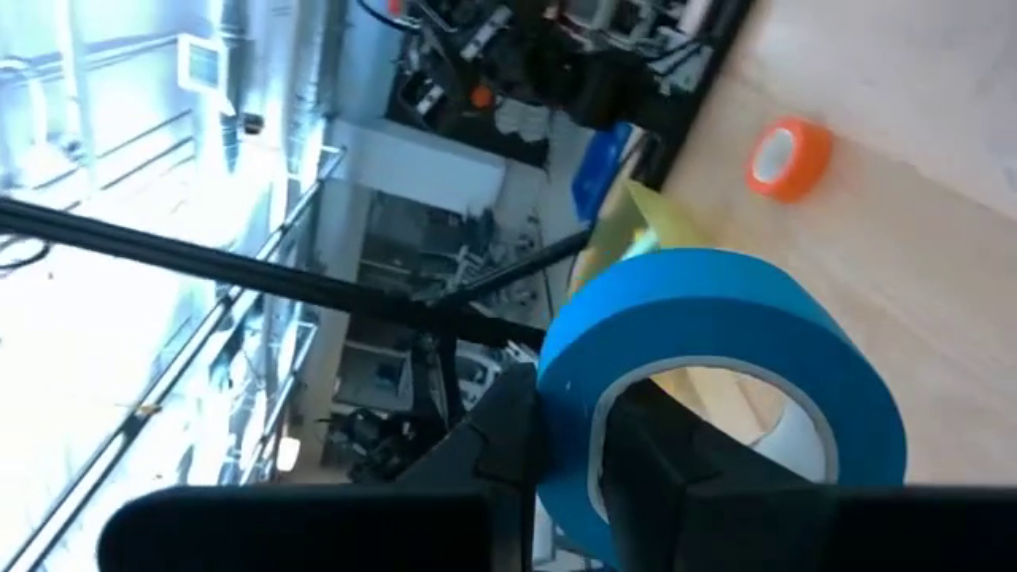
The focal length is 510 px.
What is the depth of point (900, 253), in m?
0.300
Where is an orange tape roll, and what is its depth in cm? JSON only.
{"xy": [788, 159], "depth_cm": 38.8}
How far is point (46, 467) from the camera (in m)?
2.806
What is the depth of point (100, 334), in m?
3.128
